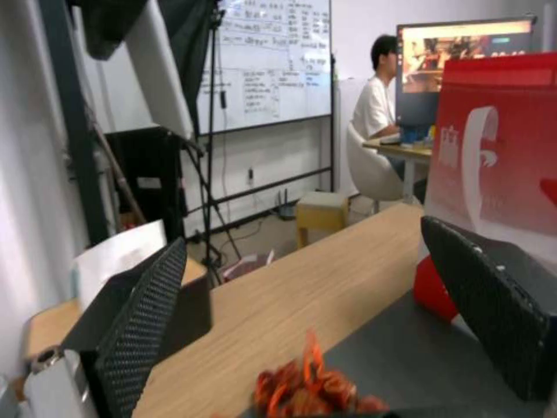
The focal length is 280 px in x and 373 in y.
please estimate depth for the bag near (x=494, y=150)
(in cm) 32.7 centimeters
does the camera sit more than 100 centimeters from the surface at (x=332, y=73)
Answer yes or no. yes
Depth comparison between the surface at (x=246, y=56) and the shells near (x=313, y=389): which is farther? the surface at (x=246, y=56)
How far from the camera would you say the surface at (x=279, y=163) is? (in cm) 305.1 centimeters
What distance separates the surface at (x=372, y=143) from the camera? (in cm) 164.8 centimeters
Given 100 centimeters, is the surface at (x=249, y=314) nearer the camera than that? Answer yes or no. yes
